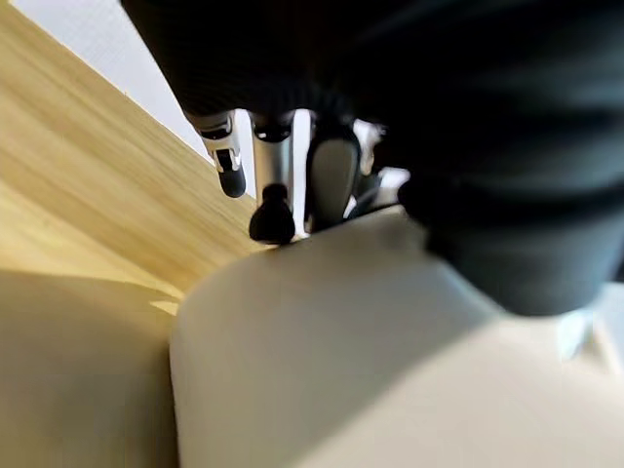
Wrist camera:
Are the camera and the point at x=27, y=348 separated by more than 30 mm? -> Yes
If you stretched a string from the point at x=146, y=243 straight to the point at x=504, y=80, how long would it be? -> 145 mm
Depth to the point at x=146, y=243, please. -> 140 mm
